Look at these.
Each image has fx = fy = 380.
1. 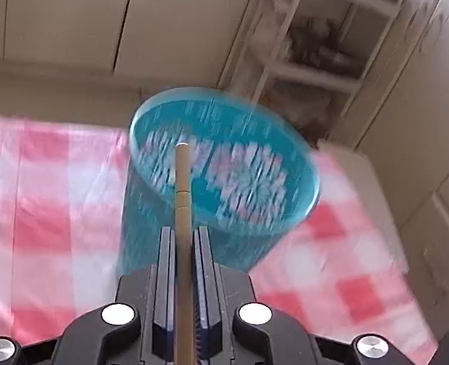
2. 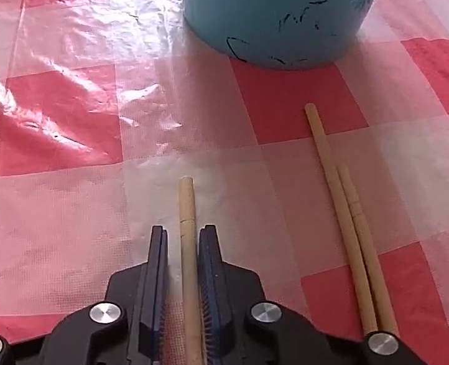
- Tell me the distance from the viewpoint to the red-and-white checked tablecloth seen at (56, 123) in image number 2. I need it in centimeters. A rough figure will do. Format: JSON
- {"value_cm": 15}
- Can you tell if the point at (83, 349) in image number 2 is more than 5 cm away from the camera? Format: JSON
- {"value": true}
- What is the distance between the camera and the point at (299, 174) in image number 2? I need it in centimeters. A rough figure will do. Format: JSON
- {"value_cm": 15}
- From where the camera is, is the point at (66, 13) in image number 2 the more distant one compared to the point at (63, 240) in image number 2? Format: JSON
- {"value": true}
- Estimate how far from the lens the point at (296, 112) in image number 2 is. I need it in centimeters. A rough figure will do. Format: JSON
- {"value_cm": 17}
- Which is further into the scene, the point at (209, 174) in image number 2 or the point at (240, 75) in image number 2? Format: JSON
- {"value": "point at (240, 75) in image number 2"}
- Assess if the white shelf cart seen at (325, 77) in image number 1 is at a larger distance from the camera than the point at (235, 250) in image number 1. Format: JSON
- {"value": true}
